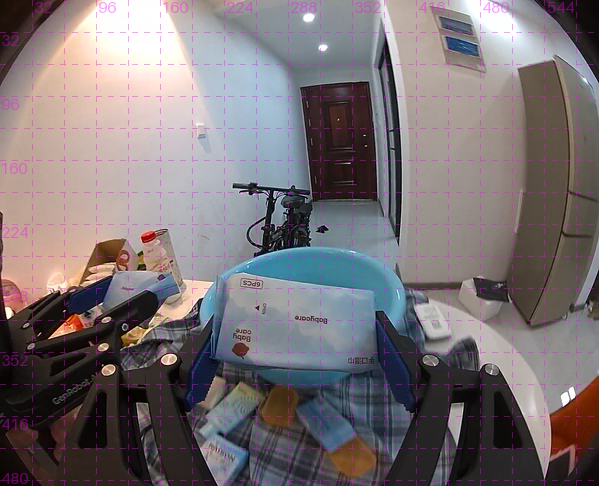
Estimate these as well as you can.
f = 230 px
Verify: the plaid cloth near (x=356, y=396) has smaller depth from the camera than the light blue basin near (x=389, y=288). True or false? True
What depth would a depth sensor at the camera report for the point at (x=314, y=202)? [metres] 4.1 m
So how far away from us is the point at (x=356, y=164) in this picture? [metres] 3.7 m
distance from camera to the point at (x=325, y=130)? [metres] 3.5 m
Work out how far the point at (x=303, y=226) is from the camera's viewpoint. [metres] 2.0 m
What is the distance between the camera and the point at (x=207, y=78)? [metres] 1.1 m
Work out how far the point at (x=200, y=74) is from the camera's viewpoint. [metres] 1.1 m
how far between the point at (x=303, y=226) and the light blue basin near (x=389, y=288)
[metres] 1.7 m
